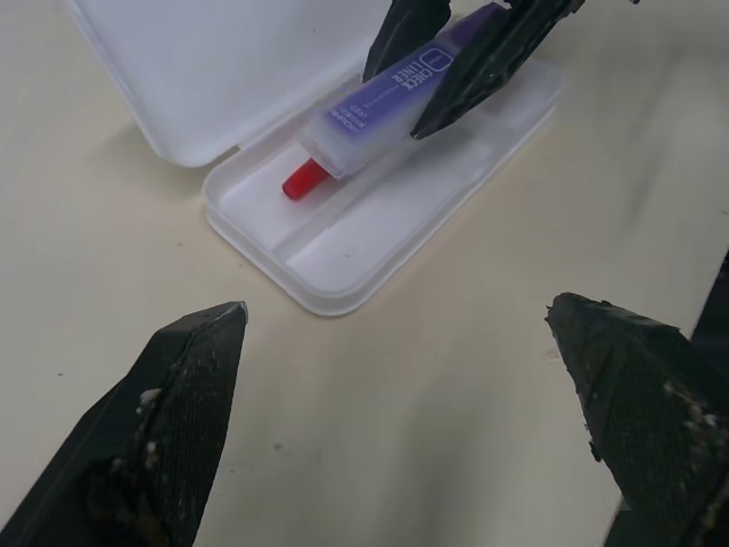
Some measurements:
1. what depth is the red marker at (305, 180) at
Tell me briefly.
Approximately 8.1 in.
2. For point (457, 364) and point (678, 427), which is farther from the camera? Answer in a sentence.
Point (457, 364) is the farther one.
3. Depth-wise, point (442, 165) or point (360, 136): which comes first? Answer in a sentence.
That's point (360, 136).
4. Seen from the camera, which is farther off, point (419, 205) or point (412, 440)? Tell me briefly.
Farther: point (419, 205)
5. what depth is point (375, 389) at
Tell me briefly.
6.8 in, roughly.
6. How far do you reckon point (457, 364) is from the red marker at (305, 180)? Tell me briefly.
Straight line: 4.1 in.
